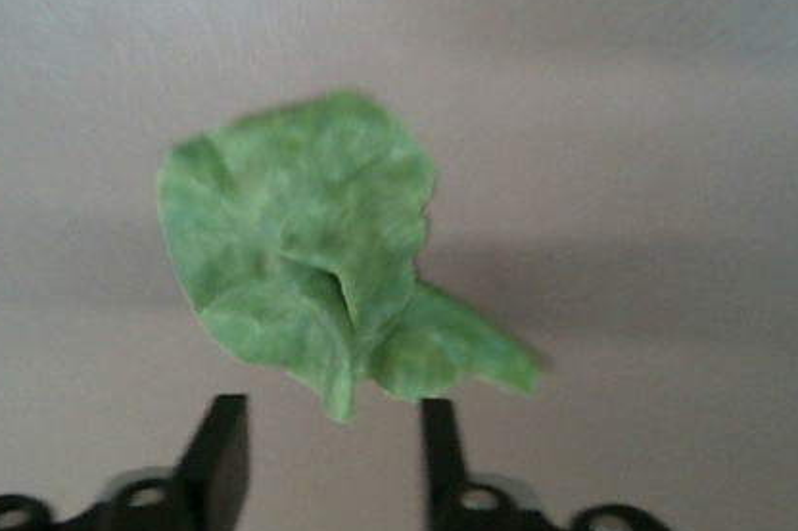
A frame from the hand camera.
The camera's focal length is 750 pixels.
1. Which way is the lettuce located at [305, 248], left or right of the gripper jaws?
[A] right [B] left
B
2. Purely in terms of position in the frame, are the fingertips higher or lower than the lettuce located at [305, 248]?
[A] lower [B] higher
A
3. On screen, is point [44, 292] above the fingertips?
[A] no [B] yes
B
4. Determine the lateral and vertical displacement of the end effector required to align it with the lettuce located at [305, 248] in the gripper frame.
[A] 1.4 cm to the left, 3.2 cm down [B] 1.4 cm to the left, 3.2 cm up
B
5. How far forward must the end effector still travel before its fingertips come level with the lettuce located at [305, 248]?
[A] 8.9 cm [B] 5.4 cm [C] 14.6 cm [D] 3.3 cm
A
